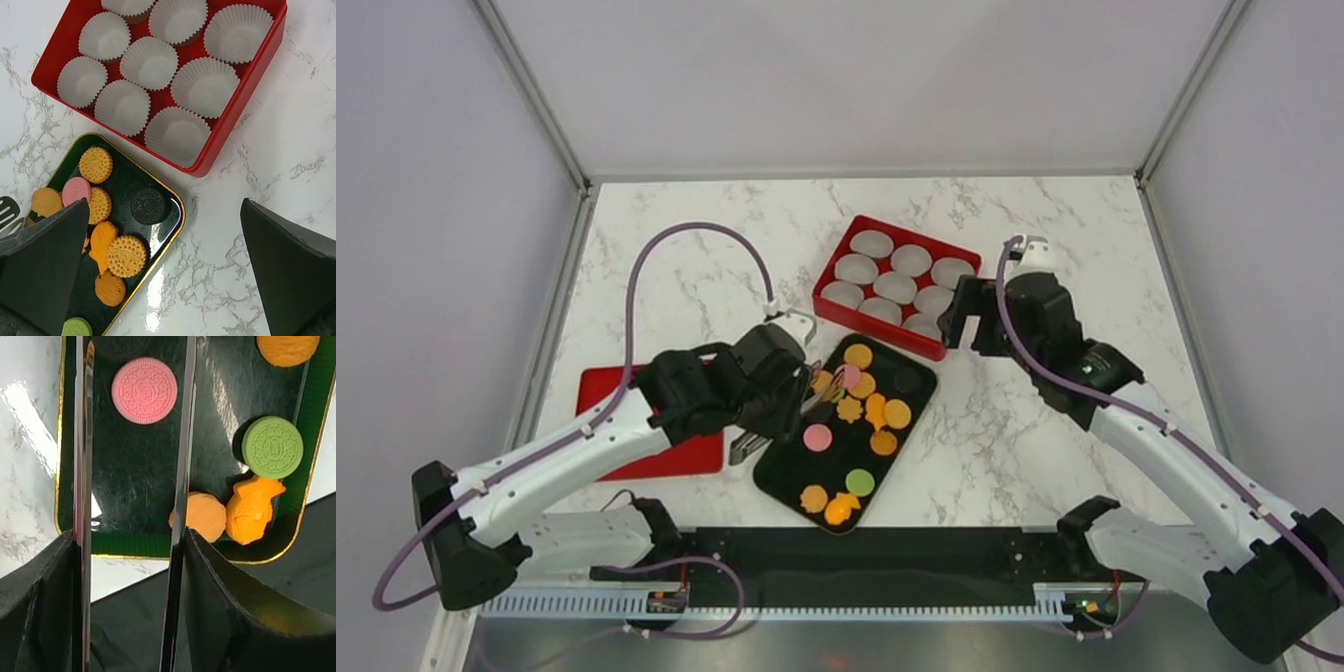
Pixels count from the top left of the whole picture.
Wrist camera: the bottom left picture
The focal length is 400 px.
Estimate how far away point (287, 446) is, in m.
0.284
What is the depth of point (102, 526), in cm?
30.8
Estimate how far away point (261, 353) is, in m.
0.273
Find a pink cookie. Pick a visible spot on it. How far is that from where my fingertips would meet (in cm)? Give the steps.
Where the fingertips would meet: at (128, 536), depth ≈ 14.9 cm
Pink cookie: at (144, 389), depth ≈ 27.0 cm
Forward = object depth - fingertip depth = 27.0 - 14.9 = 12.1 cm
Right of the fingertips ≈ 1.0 cm
Down from the fingertips ≈ -8.5 cm
Straight-line distance = √(forward² + right² + down²) = √(12.1² + 1.0² + (-8.5)²) = 14.8 cm
